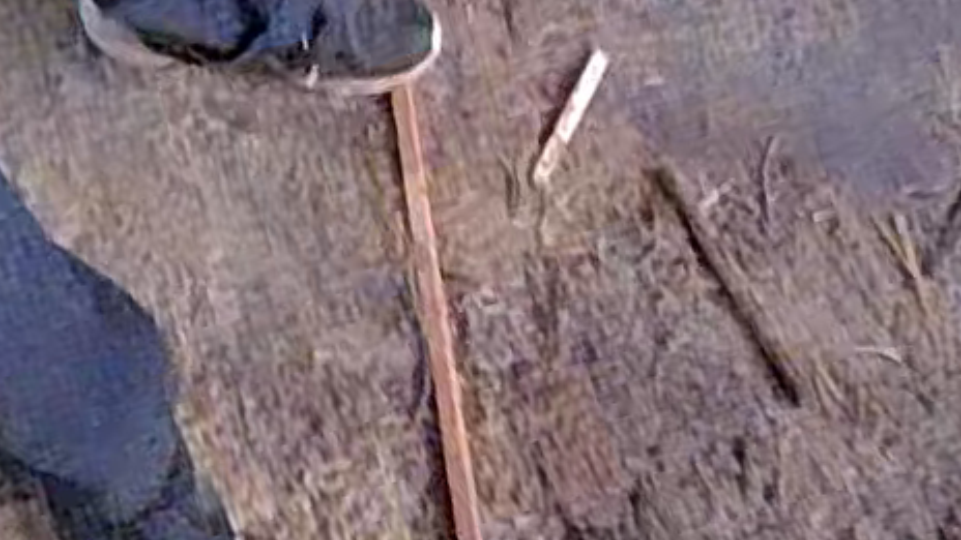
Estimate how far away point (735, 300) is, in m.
0.968
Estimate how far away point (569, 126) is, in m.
1.021
